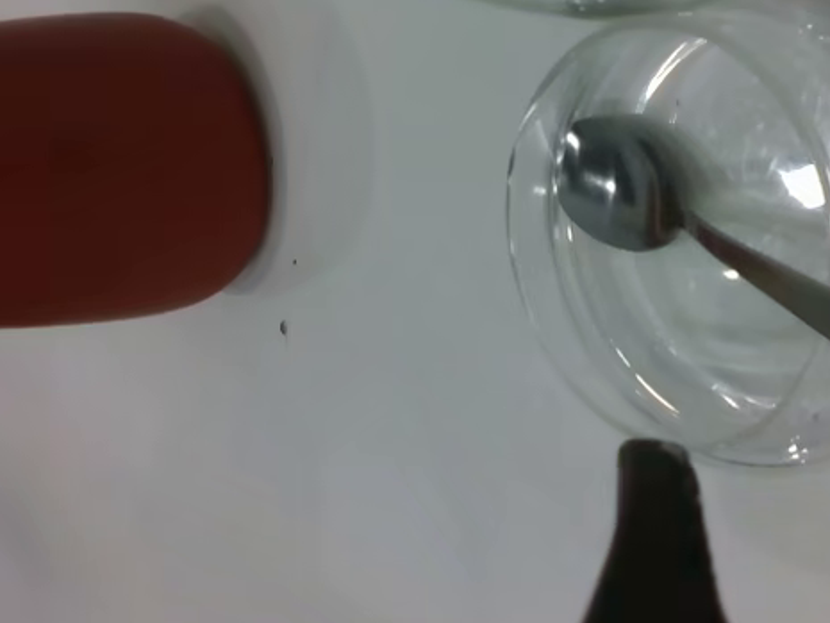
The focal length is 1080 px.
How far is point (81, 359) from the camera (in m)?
0.482
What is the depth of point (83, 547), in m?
0.516
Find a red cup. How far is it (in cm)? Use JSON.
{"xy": [104, 157], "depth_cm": 29.0}
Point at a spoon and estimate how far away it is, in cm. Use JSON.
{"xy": [623, 175], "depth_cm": 21.0}
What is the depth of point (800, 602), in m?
0.203
